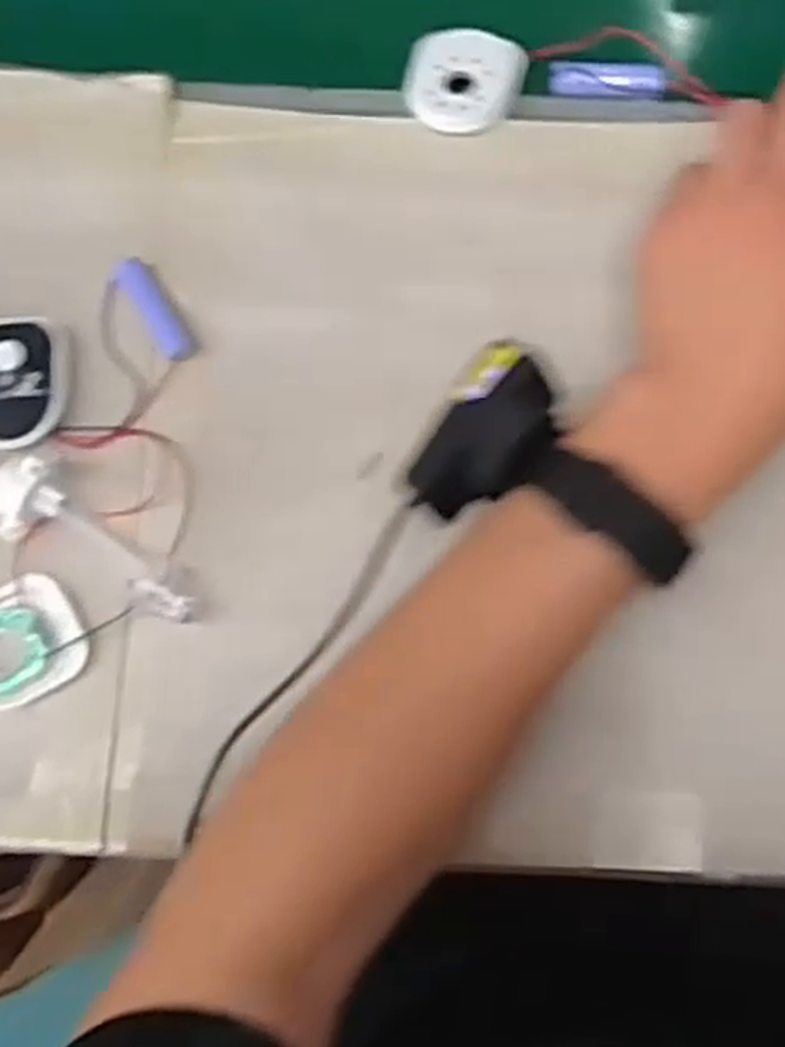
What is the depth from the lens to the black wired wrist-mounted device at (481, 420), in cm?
37.8
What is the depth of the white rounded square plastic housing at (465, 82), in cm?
46.8
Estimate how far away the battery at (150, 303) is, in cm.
45.4
